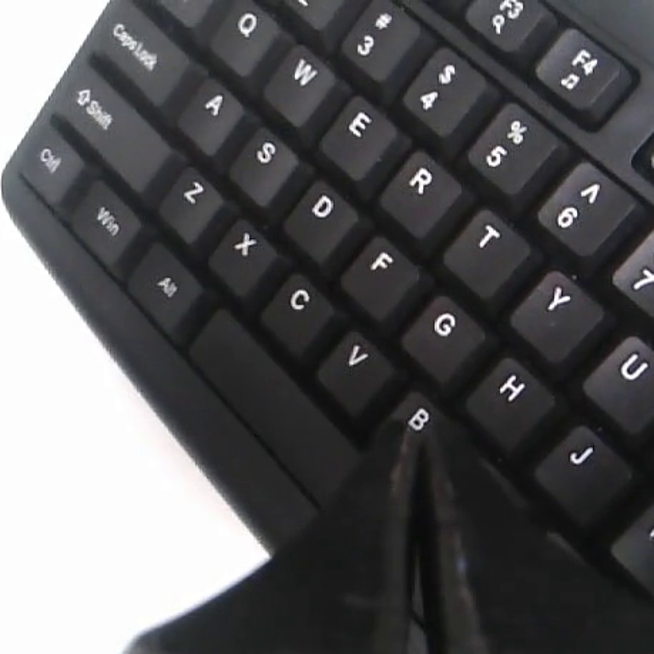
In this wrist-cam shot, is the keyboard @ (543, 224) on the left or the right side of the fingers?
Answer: Right.
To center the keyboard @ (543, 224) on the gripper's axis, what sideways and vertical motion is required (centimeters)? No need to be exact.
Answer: Right: 3 centimeters / up: 4 centimeters.
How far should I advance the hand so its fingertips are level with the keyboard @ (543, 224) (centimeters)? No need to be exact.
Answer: 4 centimeters.
